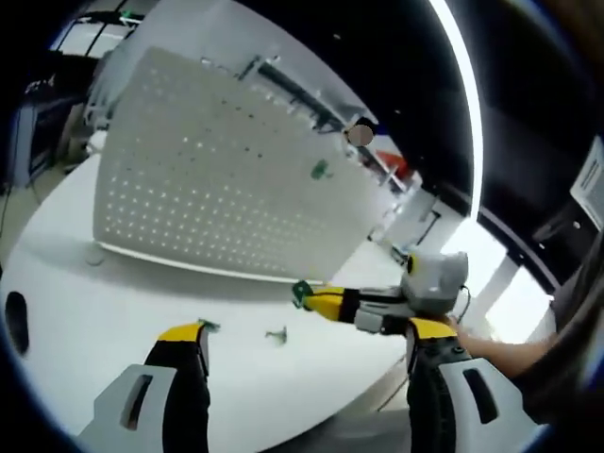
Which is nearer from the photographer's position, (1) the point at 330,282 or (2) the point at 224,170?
(2) the point at 224,170

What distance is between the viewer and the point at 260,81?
204.4cm

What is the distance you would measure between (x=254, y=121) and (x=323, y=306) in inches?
11.43

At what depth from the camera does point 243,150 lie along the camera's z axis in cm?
30.7

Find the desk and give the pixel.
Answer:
[113, 293]

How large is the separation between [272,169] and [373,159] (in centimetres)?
362.6

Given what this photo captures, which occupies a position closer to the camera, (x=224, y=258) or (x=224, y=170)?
(x=224, y=170)

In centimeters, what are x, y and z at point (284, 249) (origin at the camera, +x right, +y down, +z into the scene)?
(-5.0, 4.7, 49.7)

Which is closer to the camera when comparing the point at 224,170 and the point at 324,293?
the point at 324,293

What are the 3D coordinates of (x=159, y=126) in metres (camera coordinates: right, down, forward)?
(-0.218, -0.155, 0.211)

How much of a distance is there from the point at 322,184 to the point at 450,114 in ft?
9.721

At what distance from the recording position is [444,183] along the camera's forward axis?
4.044 m

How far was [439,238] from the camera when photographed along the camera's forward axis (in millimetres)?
4508

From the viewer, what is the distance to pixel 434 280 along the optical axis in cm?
17.5

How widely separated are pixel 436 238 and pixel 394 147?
104.34 inches

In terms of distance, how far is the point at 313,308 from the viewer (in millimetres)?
225

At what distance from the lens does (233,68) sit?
5.908ft

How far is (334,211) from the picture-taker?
1.642 ft
